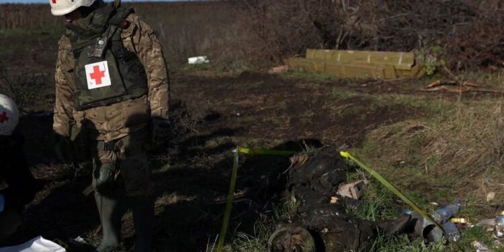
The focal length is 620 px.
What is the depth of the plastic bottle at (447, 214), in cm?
489.3
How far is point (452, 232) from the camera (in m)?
4.555
